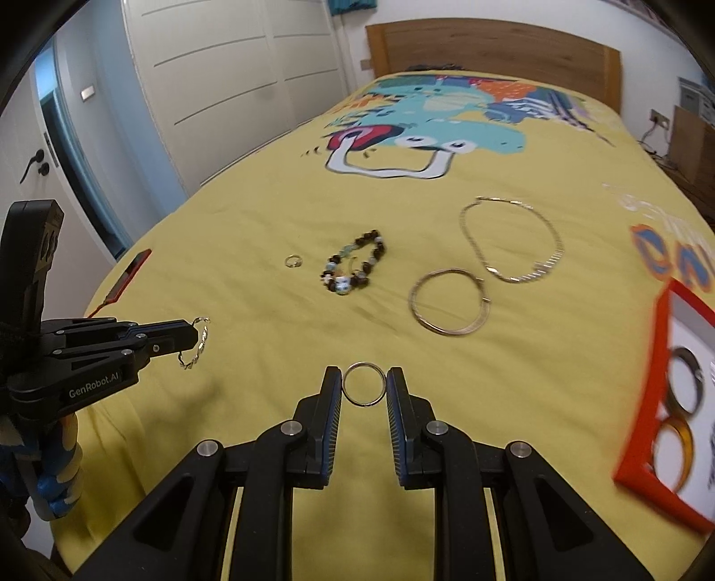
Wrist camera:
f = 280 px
distance camera to the cartoon monster @ <429, 130>: 52.6 centimeters
farther of the point at <453, 457> and the point at <439, 303>: the point at <439, 303>
the point at <308, 262> range from camera: 29.4 centimeters
the point at <429, 272> distance to camera: 25.0 centimeters
Distance (the cartoon monster @ <429, 130>, the point at <213, 170>): 91.9 centimeters
